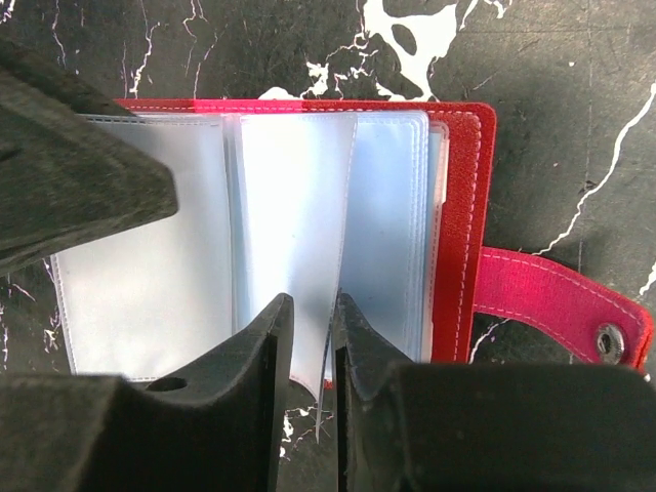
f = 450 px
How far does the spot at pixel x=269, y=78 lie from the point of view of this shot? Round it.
approx. 15 centimeters
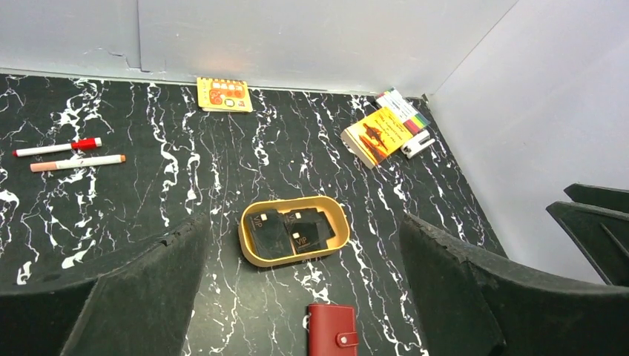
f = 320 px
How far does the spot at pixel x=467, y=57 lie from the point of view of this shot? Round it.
approx. 86 centimeters
